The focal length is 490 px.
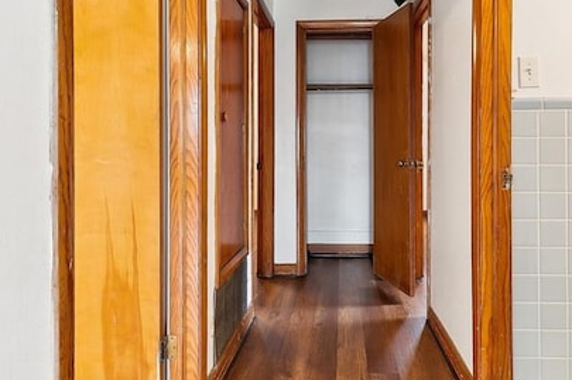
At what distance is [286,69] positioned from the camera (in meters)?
3.87

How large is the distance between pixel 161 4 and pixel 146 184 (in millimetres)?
655

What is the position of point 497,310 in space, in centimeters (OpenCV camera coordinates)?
(80, 45, 185)

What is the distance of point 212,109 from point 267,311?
153 cm

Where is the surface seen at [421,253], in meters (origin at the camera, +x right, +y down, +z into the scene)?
(1.09, 0.50, 3.94)

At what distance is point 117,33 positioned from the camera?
70.6 inches

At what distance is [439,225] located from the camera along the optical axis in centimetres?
258

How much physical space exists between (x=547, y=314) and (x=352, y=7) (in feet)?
9.19

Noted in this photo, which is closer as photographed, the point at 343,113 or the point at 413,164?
the point at 413,164

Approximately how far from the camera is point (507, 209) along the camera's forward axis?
1812mm

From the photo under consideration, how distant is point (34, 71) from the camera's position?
0.92 meters

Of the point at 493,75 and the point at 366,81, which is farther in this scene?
the point at 366,81

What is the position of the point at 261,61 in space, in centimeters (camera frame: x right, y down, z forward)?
(-18, -101, 381)

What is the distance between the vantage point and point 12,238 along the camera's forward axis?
88cm

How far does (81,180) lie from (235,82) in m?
1.00

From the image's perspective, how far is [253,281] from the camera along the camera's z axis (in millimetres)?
3066

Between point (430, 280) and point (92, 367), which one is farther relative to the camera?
point (430, 280)

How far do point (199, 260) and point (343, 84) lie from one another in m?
3.17

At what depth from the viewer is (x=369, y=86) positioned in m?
4.59

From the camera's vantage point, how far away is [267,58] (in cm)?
380

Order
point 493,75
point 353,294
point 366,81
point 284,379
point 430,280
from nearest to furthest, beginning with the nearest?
point 493,75 → point 284,379 → point 430,280 → point 353,294 → point 366,81

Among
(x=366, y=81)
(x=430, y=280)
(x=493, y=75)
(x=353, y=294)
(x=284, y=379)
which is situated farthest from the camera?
(x=366, y=81)

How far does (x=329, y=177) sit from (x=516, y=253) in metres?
2.93
